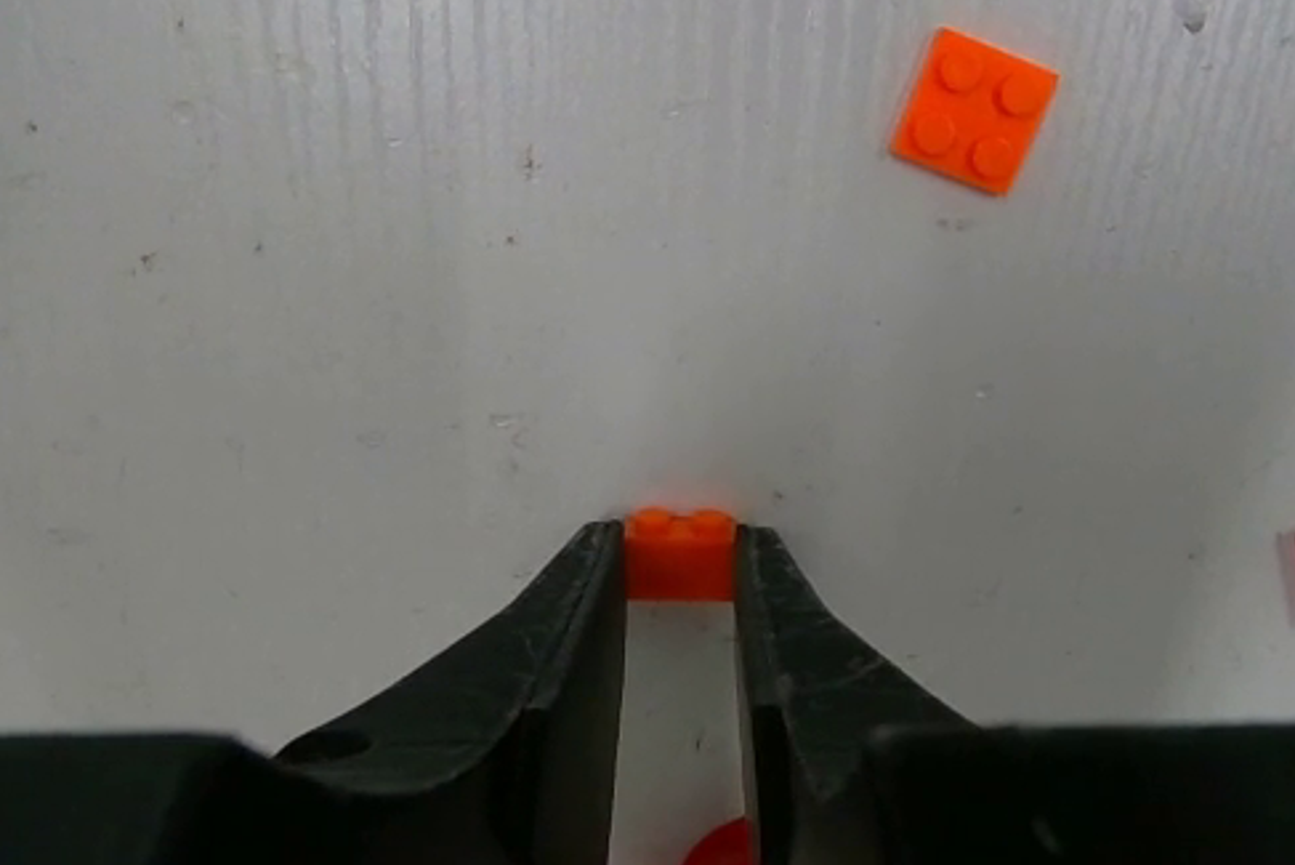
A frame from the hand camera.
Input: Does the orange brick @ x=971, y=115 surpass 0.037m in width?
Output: no
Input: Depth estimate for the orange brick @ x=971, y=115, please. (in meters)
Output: 0.13m
